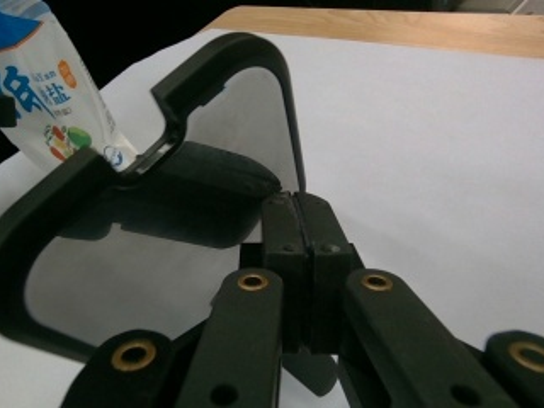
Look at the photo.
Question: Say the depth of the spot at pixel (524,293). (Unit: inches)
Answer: 6.7 inches

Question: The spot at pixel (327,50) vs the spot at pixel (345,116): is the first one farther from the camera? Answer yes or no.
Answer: yes

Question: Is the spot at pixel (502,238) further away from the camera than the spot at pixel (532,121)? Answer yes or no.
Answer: no

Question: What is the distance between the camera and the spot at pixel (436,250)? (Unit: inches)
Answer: 7.8 inches

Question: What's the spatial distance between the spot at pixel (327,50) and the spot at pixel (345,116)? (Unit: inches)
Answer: 4.5 inches

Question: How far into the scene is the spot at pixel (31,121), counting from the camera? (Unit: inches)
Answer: 10.5 inches

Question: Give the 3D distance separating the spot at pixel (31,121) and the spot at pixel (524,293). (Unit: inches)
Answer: 12.8 inches

